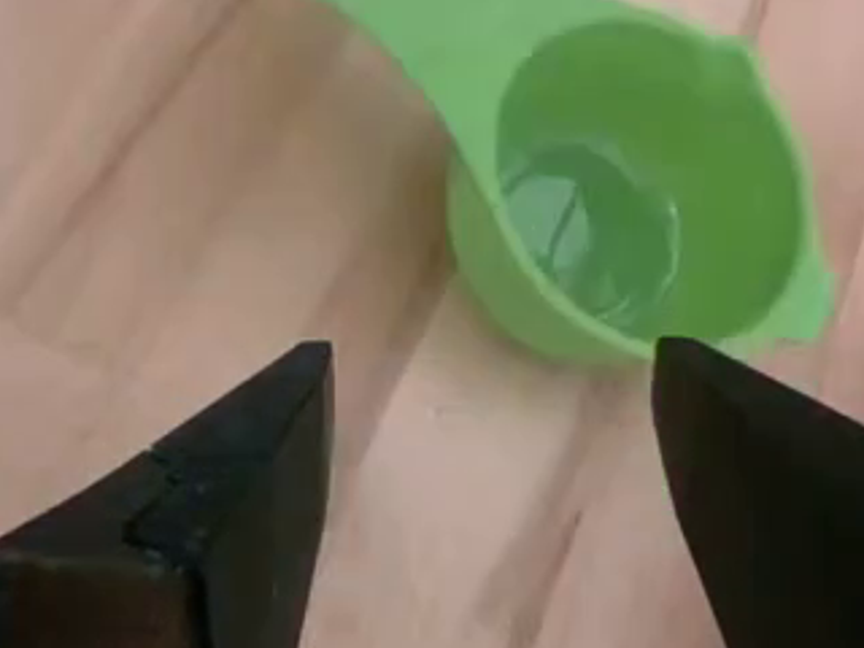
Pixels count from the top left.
lateral correction for the green cup at (633,228) = 1.6 inches to the right
axial distance tip to the green cup at (633,228) = 3.5 inches
